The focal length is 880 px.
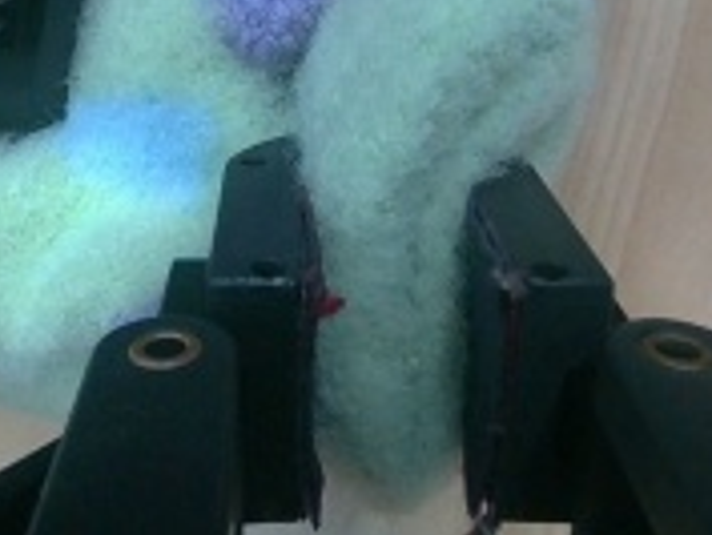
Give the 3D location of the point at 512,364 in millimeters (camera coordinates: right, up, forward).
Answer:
(13, -8, 77)

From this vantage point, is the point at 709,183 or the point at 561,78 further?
the point at 709,183

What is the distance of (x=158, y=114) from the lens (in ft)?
0.31

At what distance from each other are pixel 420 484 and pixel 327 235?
0.03m

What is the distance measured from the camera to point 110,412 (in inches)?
2.43

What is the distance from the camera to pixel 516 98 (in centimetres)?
9.3

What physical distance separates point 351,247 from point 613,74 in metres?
0.14

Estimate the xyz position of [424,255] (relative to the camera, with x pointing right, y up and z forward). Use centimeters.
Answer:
(0.7, 0.1, 8.8)

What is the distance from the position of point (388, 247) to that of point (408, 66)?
18 mm

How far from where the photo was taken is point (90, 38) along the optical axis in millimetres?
97

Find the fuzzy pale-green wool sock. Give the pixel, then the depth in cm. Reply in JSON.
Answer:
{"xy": [102, 166], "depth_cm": 9.3}

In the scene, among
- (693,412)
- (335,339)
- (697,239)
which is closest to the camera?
(693,412)

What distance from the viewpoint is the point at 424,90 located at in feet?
0.28

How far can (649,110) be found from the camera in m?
0.20

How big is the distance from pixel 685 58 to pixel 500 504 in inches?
6.11

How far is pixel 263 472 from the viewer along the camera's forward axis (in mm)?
78

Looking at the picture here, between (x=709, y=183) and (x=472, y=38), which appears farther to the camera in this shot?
(x=709, y=183)

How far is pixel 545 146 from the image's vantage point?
0.327 feet
